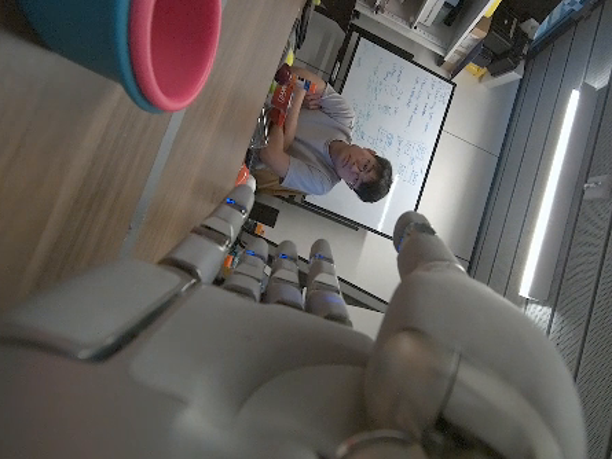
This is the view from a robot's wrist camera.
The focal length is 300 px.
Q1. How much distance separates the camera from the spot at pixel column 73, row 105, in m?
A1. Approximately 0.173 meters.

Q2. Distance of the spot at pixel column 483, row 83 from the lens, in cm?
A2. Approximately 230.4 centimeters.

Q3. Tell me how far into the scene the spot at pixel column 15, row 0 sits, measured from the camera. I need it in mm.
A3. Approximately 132 millimeters.

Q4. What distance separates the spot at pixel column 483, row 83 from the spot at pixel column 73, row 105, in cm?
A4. Approximately 284.3 centimeters.

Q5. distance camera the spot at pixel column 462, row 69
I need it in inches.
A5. Approximately 84.9 inches.

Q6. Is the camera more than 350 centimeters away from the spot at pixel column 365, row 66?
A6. No.

